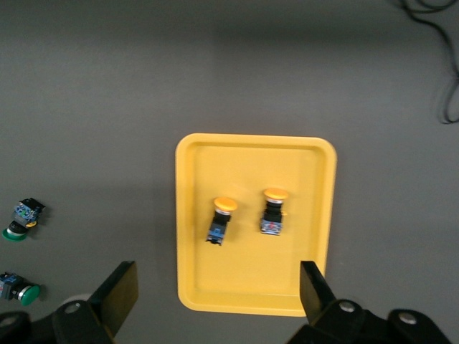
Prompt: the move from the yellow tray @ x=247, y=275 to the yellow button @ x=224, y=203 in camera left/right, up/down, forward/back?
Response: left by 45 mm, up by 145 mm, back by 48 mm

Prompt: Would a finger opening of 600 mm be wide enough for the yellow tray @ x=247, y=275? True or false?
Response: true

